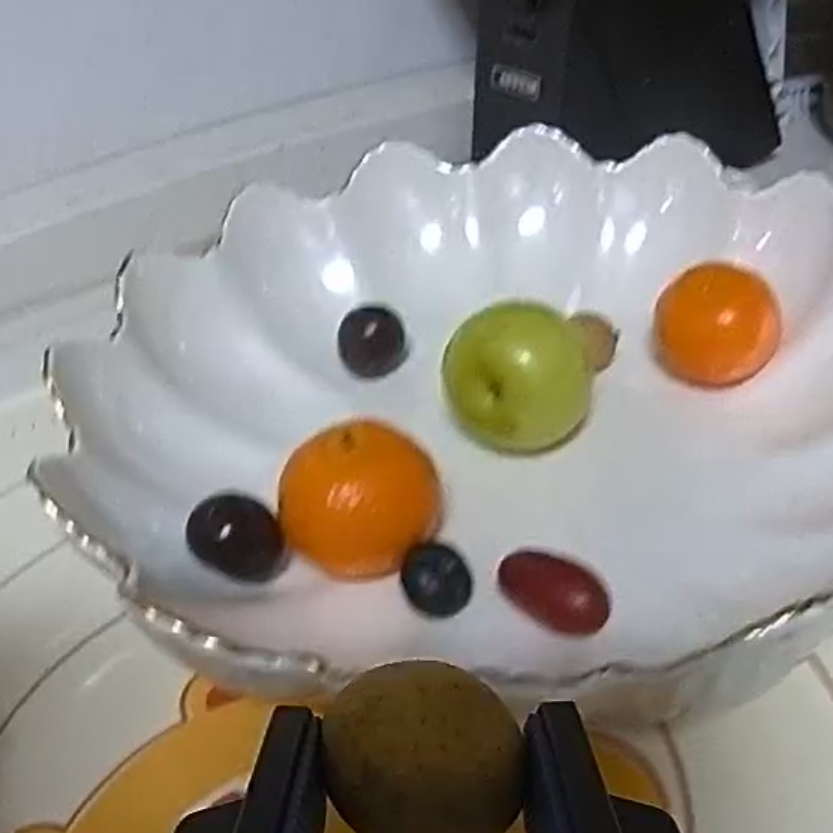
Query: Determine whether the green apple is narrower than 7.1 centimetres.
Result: Yes
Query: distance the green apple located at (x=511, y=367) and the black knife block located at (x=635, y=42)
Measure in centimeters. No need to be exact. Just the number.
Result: 24
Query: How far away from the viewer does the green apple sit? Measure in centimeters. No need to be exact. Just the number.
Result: 28
